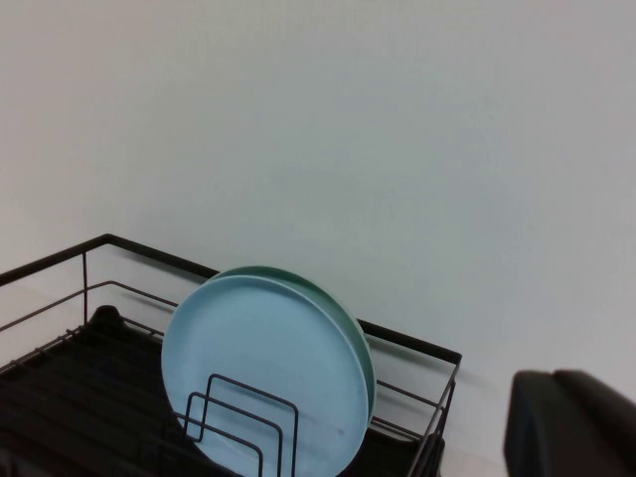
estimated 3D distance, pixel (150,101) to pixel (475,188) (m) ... 0.321
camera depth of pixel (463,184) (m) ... 0.479
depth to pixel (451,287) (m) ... 0.515
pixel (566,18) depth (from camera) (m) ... 0.404
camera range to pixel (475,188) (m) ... 0.476
